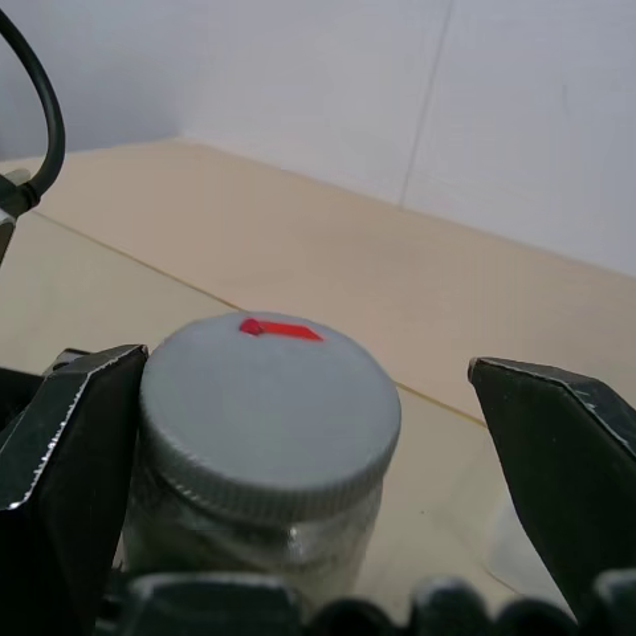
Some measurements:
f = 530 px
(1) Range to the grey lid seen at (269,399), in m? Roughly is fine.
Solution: Close to 0.08 meters.
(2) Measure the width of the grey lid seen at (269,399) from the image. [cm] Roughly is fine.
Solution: About 4 centimeters, judging by the image.
